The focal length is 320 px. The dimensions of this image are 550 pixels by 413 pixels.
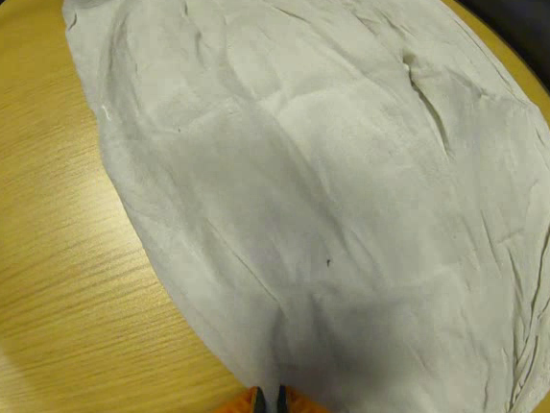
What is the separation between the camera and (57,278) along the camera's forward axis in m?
0.114

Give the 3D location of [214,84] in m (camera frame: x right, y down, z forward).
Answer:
(-0.033, -0.081, 0.160)

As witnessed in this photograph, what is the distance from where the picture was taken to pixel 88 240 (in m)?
0.123

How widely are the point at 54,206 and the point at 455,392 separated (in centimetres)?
26.5

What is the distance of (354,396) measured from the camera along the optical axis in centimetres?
12.4

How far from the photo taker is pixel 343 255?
0.144 m

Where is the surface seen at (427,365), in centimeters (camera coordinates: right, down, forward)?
(9.0, 9.8, 13.7)

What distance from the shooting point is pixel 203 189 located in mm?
141

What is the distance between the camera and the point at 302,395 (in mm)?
112

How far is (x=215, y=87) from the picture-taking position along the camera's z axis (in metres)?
0.160

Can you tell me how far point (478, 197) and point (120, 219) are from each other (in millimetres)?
220

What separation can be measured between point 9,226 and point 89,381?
0.328 ft

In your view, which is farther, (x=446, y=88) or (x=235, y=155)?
(x=446, y=88)

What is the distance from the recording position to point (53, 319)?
107mm

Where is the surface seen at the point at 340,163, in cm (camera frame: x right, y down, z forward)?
(3.5, -2.7, 16.1)

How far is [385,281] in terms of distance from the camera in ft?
0.475

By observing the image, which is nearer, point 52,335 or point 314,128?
point 52,335

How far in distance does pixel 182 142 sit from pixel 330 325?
12.4 cm

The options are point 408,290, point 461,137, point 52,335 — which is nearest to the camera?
point 52,335

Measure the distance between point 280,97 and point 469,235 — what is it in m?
0.150

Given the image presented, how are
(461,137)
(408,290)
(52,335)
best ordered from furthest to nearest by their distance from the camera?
1. (461,137)
2. (408,290)
3. (52,335)

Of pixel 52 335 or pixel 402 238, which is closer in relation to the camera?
pixel 52 335

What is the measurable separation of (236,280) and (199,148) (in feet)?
0.246
